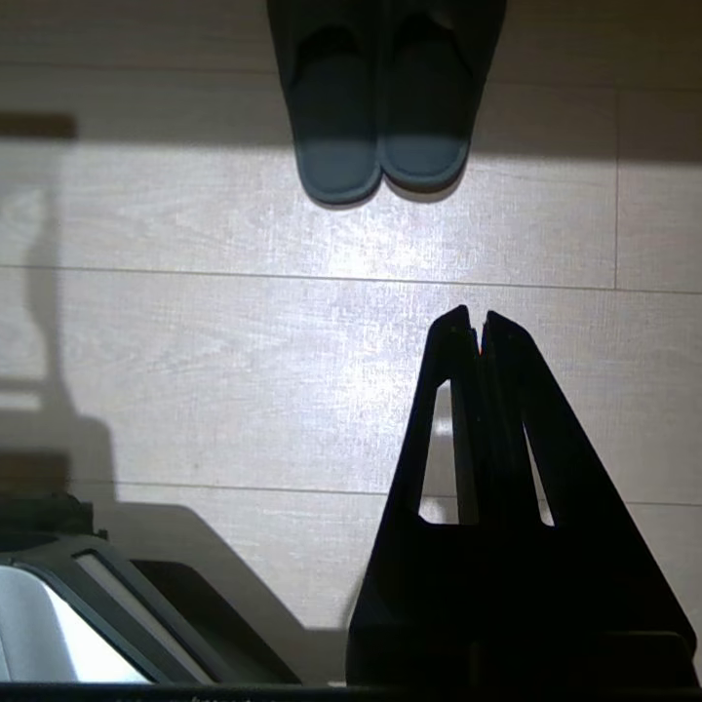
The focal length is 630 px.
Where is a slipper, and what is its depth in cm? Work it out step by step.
Position in the image: (324, 30)
Edge pixels: (286, 102), (375, 101)
Size in pixels = sqrt((375 - 286)^2 + (102 - 101)^2) = 89 px
True size: about 8.4 cm
Distance from the camera = focal length * true size / size in pixels = 630 * 8.4 / 89 = 59.5 cm
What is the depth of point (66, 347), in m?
0.584
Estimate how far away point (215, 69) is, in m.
0.603
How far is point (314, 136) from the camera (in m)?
0.584
